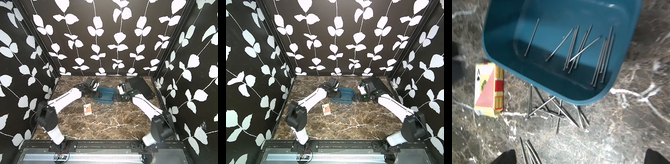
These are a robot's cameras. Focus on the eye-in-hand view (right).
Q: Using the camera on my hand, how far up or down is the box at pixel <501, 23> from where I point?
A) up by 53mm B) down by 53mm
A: A)
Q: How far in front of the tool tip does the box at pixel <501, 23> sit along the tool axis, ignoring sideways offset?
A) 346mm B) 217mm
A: B)
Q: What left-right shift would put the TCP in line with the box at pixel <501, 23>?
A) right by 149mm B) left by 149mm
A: B)
